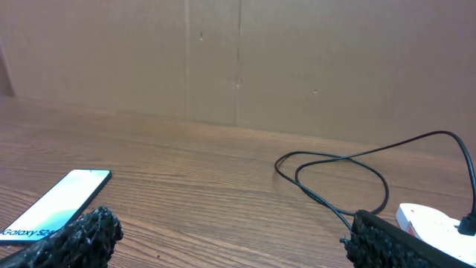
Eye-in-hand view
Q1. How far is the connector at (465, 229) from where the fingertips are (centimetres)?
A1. 32.1 cm

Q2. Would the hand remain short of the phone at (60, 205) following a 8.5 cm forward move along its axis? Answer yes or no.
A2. yes

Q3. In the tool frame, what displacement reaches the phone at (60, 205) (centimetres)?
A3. left: 26.1 cm, down: 17.5 cm, forward: 20.4 cm

